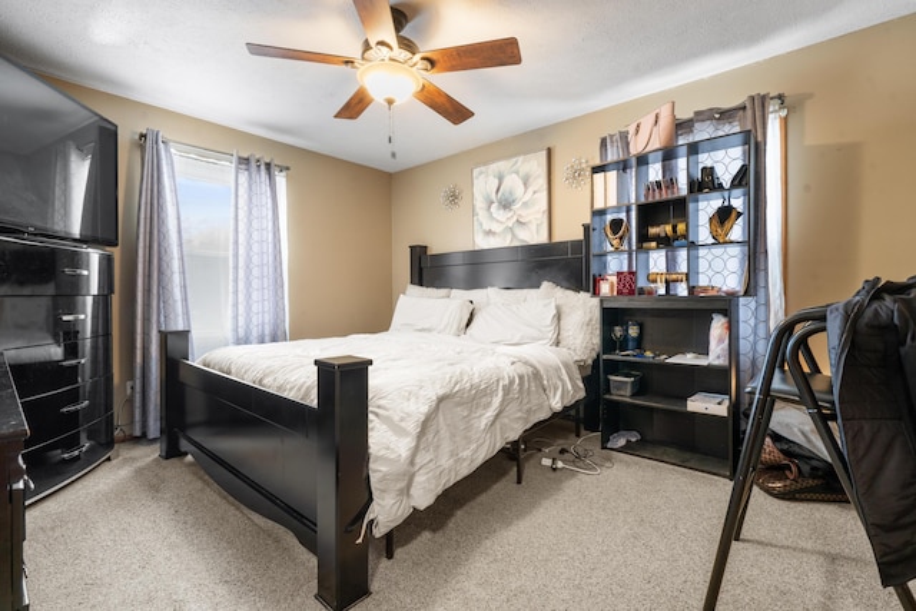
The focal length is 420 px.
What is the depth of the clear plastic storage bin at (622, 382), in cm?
286.3
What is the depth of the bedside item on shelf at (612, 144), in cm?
306.2
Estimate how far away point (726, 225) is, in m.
2.521
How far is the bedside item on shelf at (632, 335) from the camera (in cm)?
294.7
